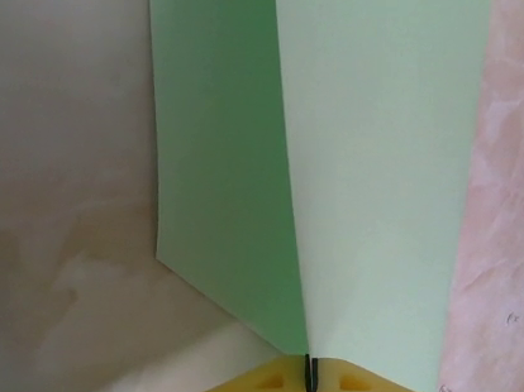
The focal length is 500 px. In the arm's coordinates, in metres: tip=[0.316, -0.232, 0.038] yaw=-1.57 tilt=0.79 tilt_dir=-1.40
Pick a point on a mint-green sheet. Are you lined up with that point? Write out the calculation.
Mint-green sheet: pixel (380, 123)
Spot straight below the gripper: (237, 333)
Error right in the picture ≈ 0.041 m
Error up in the picture ≈ 0.042 m
Picture right, in the arm's axes = (cos(yaw), sin(yaw)) = (cos(-1.57), sin(-1.57)) = (0.001, -1.000)
Picture up, in the arm's axes = (-sin(yaw), cos(yaw)) = (1.000, 0.001)
Move = error right × picture right + error up × picture up = 0.041 × (0.001, -1.000) + 0.042 × (1.000, 0.001) = (0.042, -0.041) m
New position = tip + move = (0.316, -0.232) + (0.042, -0.041) = (0.358, -0.273) m
Length of the move = √(0.042² + (-0.041)²) = 0.059 m
Lined up (within 0.02 m)? 0.059 ≥ 0.02, so no
